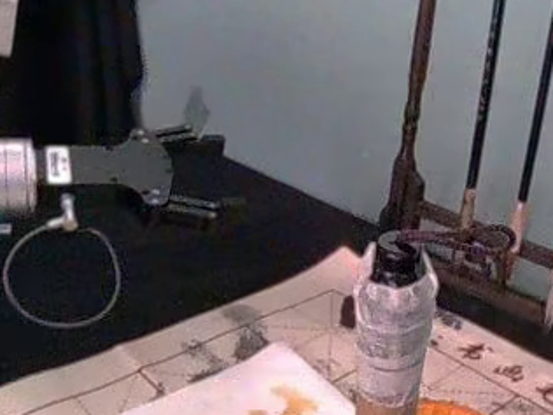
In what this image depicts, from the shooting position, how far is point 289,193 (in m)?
0.866

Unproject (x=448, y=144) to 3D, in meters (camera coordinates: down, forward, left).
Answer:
(-0.063, 0.679, -0.172)

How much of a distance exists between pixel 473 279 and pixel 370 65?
30.0cm

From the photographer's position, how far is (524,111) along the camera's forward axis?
23.75 inches

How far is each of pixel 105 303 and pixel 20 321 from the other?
0.227 ft

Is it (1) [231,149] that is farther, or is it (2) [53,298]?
(1) [231,149]

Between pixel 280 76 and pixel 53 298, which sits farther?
pixel 280 76

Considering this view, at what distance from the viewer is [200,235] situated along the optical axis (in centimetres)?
74.8

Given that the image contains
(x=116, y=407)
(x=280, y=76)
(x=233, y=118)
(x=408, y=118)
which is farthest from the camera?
(x=233, y=118)

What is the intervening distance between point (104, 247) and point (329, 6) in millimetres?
353

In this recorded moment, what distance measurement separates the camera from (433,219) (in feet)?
1.775

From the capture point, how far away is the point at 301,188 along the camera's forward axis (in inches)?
34.58

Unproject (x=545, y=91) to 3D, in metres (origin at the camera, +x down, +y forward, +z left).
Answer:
(-0.077, 0.444, -0.178)

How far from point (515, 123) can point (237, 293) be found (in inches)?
11.66

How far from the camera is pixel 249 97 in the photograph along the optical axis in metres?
0.921

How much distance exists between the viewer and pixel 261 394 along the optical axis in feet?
1.604

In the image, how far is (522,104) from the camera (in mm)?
602

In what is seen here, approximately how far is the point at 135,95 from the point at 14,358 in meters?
0.683

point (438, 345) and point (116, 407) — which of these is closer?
point (116, 407)

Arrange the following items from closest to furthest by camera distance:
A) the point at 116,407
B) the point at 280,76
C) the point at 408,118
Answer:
the point at 116,407, the point at 408,118, the point at 280,76

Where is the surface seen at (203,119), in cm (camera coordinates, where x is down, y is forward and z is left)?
(-12.5, 101.8, 10.2)

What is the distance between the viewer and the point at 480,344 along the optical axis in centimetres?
55.1

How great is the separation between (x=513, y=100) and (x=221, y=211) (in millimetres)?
284
